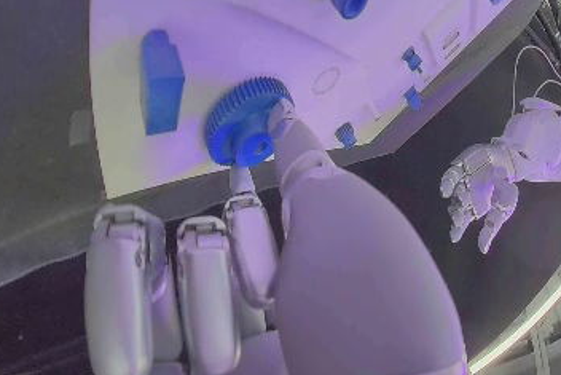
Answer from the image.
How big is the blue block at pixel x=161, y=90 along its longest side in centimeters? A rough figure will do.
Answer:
3 cm
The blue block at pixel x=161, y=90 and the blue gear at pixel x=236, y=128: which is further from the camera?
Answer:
the blue gear
